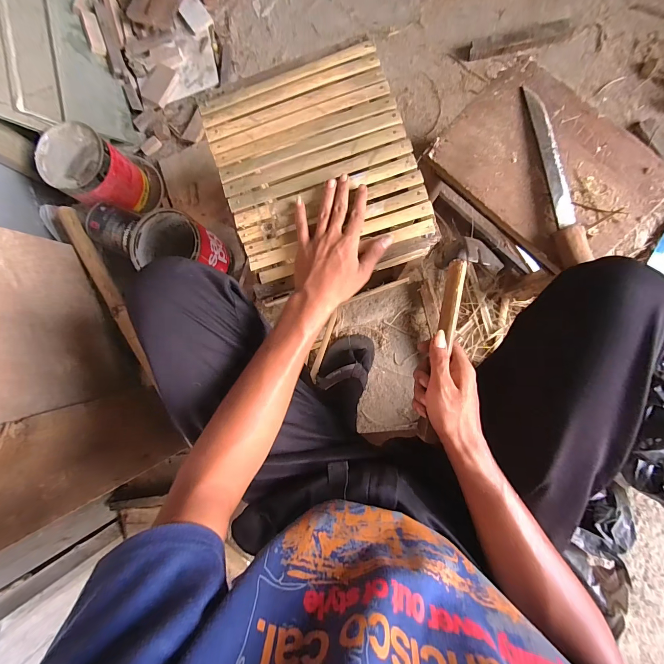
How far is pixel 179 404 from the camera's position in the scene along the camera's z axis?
14.61 inches

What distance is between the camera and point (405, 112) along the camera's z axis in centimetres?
74.8

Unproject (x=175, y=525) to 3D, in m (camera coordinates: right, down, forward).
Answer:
(-0.132, 0.163, 0.266)

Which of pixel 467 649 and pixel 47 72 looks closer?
pixel 467 649

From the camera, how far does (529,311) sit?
0.423 metres

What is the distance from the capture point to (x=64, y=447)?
1.860 feet

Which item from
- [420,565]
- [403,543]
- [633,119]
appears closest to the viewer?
[420,565]

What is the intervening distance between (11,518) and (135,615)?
44.2 cm

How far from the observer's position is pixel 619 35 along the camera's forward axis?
2.249 ft

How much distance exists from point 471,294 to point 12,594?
106.4cm

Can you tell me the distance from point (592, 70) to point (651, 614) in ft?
3.879

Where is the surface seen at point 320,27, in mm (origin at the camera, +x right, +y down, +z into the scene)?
(-30, -768, 797)

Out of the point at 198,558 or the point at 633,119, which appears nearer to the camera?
the point at 198,558

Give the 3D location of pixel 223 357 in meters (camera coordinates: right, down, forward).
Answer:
(-0.132, 0.031, 0.385)

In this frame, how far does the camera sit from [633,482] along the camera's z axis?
0.594 meters

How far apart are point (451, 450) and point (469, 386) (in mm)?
73

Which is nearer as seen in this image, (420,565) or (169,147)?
(420,565)

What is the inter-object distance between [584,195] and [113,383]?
980 millimetres

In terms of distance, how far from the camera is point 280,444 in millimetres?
410

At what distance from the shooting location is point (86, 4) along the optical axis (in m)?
0.801

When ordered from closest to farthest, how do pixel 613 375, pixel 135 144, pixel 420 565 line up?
1. pixel 420 565
2. pixel 613 375
3. pixel 135 144

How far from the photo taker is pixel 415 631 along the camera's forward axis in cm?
22.8

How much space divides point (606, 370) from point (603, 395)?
0.090 ft
